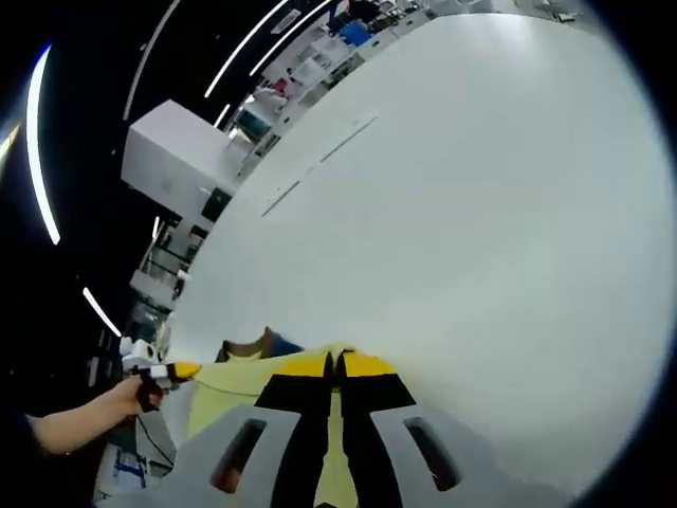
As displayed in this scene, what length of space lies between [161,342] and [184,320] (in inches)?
25.24

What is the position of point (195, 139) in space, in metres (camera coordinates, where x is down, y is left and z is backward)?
(-1.607, 1.929, -2.366)

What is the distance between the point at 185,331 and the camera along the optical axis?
25.79 inches

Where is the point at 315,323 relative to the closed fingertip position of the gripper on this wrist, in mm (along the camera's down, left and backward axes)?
(0, 26, -48)

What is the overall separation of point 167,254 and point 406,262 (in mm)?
8310

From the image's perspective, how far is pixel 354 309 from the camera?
0.503 feet

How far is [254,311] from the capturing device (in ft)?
0.896

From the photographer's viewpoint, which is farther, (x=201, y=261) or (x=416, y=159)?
(x=201, y=261)

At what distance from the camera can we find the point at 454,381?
3.26 inches

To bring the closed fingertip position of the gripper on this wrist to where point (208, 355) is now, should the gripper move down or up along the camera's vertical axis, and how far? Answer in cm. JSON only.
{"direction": "down", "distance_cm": 13.9}

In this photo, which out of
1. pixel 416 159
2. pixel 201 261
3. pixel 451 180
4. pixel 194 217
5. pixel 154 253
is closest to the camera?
pixel 451 180

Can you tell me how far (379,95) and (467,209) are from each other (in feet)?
1.041

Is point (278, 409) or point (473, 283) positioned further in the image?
point (473, 283)

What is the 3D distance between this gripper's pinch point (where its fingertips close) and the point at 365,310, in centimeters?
2.8

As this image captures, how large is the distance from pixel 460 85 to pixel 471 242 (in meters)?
0.205

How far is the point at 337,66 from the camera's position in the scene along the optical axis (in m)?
1.498

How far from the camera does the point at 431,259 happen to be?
126 mm

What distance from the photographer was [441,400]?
8.2 cm

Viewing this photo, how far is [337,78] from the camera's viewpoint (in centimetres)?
358.8

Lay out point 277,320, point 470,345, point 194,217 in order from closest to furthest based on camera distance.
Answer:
point 470,345
point 277,320
point 194,217

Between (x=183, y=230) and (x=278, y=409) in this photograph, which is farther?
(x=183, y=230)

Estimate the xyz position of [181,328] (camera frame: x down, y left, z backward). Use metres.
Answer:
(0.321, 0.665, -0.773)

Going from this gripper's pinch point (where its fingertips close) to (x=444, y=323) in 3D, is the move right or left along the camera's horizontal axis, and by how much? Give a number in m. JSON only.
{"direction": "right", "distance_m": 0.046}

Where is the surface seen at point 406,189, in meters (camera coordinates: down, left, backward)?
(-0.052, -0.058, -0.168)

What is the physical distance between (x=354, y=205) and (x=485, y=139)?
13.5cm

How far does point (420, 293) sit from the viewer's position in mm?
121

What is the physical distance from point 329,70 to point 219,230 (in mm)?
1788
